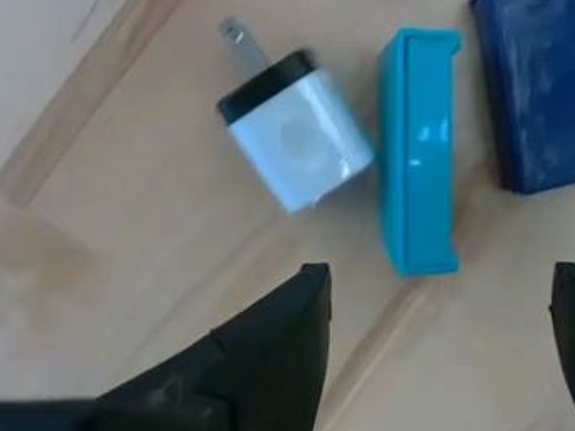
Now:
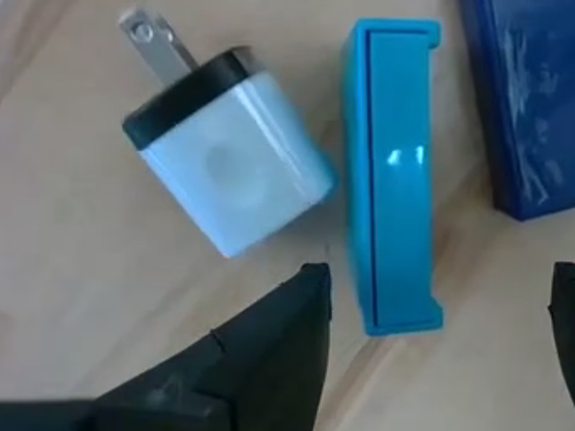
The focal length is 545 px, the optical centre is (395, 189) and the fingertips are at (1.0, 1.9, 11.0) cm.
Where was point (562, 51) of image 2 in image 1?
[557, 59]
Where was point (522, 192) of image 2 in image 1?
[524, 172]
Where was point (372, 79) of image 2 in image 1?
[409, 76]
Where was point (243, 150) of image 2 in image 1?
[305, 128]
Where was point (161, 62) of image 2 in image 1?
[247, 58]
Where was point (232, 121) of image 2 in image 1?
[297, 106]
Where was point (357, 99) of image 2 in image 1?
[397, 92]
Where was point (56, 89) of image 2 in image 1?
[159, 79]
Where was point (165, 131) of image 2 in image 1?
[248, 111]
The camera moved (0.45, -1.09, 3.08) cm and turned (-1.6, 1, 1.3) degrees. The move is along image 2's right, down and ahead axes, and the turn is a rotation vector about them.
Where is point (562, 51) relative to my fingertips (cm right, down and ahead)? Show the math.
In image 1: (557, 59)
Lens distortion: small
Without the rotation = (557, 59) rotated by (1.6, -1, -1.3) degrees = (545, 40)
Parallax in x = 545 - 562 = -17 px
Pixels from centre = 545 - 395 = 150 px
Depth = (focal length · move right - pixels from centre · move ahead) / parallax = (545 · 0.45 - 150 · 3.08) / (-17) = (245.25 - 462) / (-17) = -216.75 / (-17) = 12.8 cm
Right of the camera = (x - centre x) · depth / focal length = (562 - 395) · 12.8 / 545 = 3.9 cm
Down from the camera = (y - centre y) · depth / focal length = (51 - 189) · 12.8 / 545 = -3.2 cm
Offset = (right, down, depth) - fingertips = (3.9, -3.2, 12.8) - (1.0, 1.9, 11.0) = (2.9, -5.1, 1.8) cm
Between the fingers? no
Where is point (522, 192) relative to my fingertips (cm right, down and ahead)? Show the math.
In image 1: (524, 172)
Lens distortion: small
Without the rotation = (524, 172) rotated by (1.6, -1, -1.3) degrees = (514, 154)
Parallax in y = 154 - 192 = -38 px
Pixels from centre = 154 - 189 = -35 px
Depth = (focal length · move down - pixels from centre · move ahead) / parallax = (545 · (-1.09) - (-35) · 3.08) / (-38) = (-594.05 - (-107.8)) / (-38) = -486.25 / (-38) = 12.8 cm
Right of the camera = (x - centre x) · depth / focal length = (522 - 395) · 12.8 / 545 = 3.0 cm
Down from the camera = (y - centre y) · depth / focal length = (192 - 189) · 12.8 / 545 = 0.1 cm
Offset = (right, down, depth) - fingertips = (3.0, 0.1, 12.8) - (1.0, 1.9, 11.0) = (2.0, -1.8, 1.8) cm
Between the fingers? no
